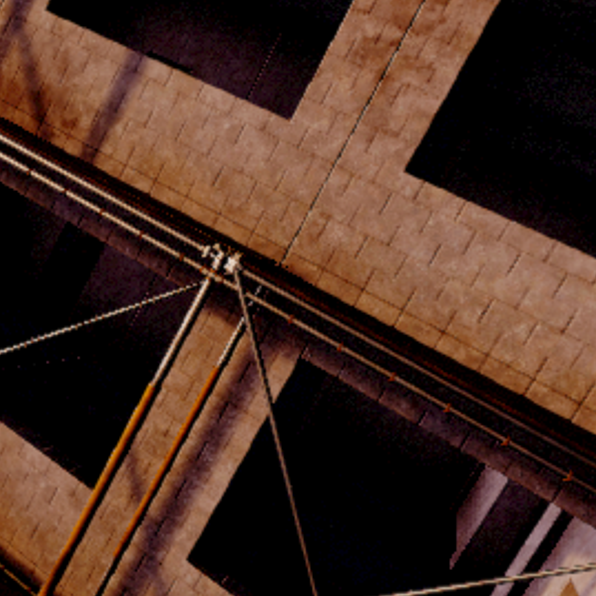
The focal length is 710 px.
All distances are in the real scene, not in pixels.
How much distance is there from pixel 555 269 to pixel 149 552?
14.1 ft

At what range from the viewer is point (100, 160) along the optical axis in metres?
6.78

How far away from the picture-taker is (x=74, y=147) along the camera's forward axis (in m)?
6.83

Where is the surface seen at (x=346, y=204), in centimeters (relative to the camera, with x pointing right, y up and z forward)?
(36, 81, 636)

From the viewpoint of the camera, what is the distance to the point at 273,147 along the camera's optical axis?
6.47 metres

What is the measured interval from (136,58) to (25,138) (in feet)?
6.01

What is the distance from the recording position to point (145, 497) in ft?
21.0

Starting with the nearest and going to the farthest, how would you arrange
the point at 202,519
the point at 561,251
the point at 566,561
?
1. the point at 561,251
2. the point at 202,519
3. the point at 566,561

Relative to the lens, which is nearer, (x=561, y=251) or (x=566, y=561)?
(x=561, y=251)

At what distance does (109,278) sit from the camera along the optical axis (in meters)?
15.3

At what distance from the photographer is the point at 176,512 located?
661 centimetres

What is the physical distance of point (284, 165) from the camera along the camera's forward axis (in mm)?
6452

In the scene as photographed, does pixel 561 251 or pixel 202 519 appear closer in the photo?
pixel 561 251

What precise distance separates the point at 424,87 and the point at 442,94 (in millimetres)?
153

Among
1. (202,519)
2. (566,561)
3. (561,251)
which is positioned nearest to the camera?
(561,251)

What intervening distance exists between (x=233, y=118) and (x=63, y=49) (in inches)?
79.5

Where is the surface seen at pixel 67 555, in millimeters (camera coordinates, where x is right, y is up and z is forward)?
(-1672, -1850, 4915)

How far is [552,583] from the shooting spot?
9053 mm

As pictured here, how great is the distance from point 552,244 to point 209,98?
124 inches

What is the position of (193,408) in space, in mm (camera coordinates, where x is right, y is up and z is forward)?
(-972, -987, 6318)

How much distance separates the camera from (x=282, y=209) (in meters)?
6.45

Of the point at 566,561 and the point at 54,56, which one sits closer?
the point at 54,56

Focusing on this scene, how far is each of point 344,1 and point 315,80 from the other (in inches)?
230
